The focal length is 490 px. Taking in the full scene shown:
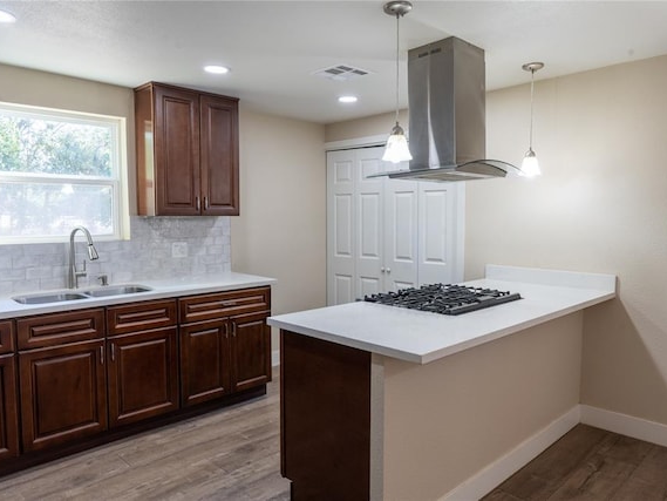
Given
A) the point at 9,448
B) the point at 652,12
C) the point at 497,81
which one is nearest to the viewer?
the point at 652,12

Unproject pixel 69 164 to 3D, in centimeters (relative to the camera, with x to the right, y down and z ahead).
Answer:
(-180, -58, 335)

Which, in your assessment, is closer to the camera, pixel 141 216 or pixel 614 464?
pixel 614 464

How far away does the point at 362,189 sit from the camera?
4.52 meters

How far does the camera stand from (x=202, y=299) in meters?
3.34

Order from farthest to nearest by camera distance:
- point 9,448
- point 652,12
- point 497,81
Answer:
point 497,81 → point 9,448 → point 652,12

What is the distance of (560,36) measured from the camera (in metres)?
2.48

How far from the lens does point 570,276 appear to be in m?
3.17

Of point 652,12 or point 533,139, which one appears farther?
point 533,139

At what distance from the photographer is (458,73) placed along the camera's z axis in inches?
98.5

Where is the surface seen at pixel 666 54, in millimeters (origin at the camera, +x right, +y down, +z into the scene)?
(1920, -1129, 2762)

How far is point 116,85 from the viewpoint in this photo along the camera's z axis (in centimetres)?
341

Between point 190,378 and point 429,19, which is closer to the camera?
point 429,19

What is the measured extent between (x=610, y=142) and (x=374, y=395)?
229 cm

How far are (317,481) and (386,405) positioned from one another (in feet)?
1.93

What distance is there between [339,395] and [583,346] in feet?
6.62

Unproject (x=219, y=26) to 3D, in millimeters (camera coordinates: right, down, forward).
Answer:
(-550, -1085, 2365)

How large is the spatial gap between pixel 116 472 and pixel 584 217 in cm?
317

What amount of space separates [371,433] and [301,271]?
9.45 feet

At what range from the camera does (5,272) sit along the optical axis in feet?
9.90

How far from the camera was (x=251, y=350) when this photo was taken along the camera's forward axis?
3638 millimetres

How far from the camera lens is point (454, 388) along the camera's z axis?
222cm

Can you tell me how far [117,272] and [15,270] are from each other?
0.61m
